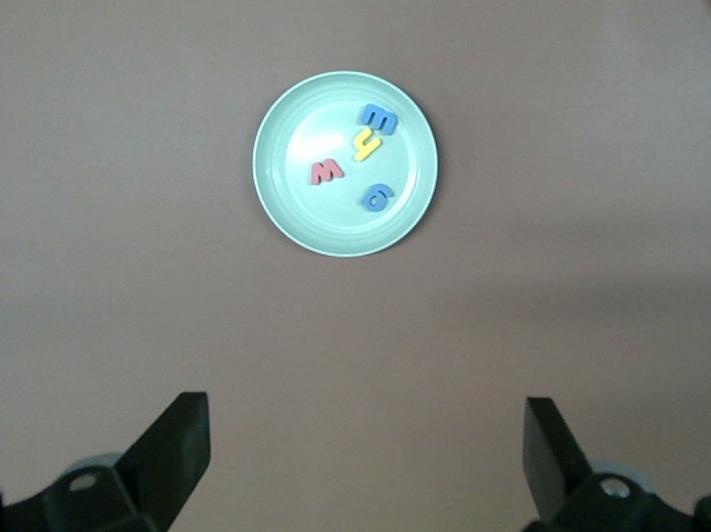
**Question:** Measure the width of the round mint green plate from the image. Reply in plain English.
**Answer:** Just about 19.8 centimetres.

**Question:** Where along the depth axis is the round mint green plate, counting from the camera? Reply in plain English.
**Answer:** Close to 60.3 centimetres.

